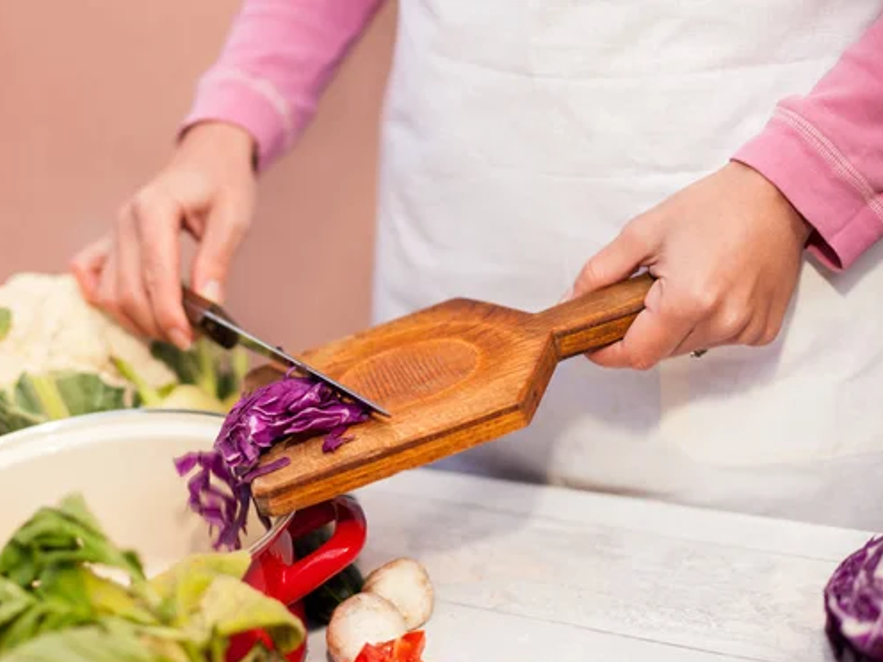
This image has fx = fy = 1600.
Question: What is the depth value of the mushroom at [362, 627]?
A. 52.8 cm B. 81.1 cm
Answer: B. 81.1 cm

Question: If you measured straight from the cauliflower at [45, 362] to the mushroom at [362, 627] with a ruler, what would you get?
A. 34.4 cm B. 20.8 cm
Answer: A. 34.4 cm

